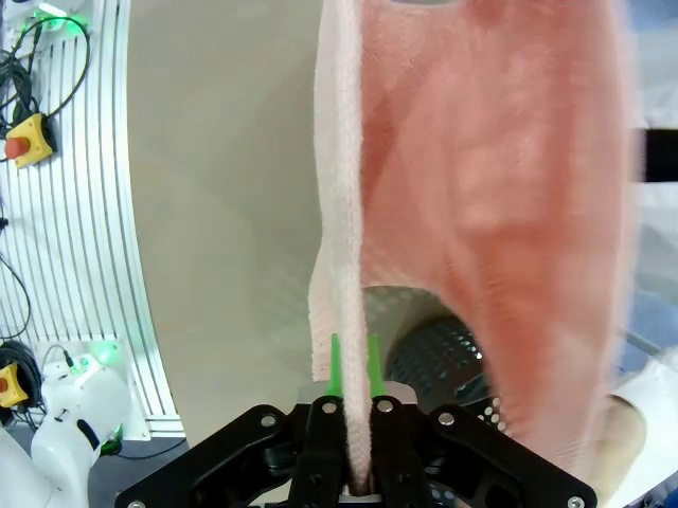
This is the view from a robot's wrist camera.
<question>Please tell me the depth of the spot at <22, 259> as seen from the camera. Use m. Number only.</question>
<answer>0.583</answer>
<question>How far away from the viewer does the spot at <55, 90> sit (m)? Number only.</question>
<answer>0.526</answer>
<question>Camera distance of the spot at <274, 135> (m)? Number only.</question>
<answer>0.477</answer>
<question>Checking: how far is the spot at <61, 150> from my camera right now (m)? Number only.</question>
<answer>0.556</answer>
